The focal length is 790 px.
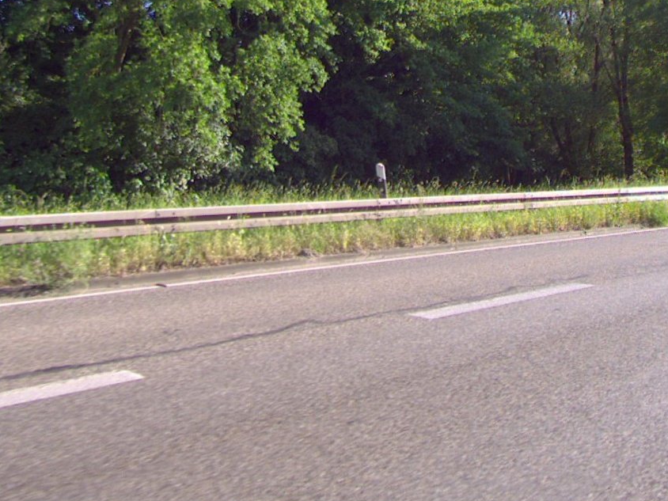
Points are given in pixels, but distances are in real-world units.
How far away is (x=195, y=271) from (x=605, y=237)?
25.7 ft

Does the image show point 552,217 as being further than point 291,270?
Yes

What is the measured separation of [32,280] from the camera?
28.0 ft

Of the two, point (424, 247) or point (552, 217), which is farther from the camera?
point (552, 217)

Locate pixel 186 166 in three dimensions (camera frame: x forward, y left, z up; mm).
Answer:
(20993, 4004, 2180)

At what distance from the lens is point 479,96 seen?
28.7 meters

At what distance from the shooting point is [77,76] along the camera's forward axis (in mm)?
18983

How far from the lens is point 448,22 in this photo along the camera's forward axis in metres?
30.9

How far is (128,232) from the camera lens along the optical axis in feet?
32.0

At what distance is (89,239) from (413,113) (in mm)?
23813

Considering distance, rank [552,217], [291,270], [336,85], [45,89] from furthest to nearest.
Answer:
[336,85] → [45,89] → [552,217] → [291,270]

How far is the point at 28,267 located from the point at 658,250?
9070 millimetres

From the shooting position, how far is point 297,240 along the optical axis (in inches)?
439

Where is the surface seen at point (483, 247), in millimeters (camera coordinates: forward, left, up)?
(12750, -2363, 72)

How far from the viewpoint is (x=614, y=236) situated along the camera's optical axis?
1447cm

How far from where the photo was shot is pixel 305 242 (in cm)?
1128

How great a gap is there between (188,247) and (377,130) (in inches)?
769

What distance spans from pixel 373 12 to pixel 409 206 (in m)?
12.8

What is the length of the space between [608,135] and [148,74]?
4489 cm

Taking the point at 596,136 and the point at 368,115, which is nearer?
the point at 368,115

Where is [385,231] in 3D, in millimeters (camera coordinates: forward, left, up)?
(12245, -781, 295)

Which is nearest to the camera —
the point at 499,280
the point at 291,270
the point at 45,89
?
the point at 499,280

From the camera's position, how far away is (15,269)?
8.63 meters
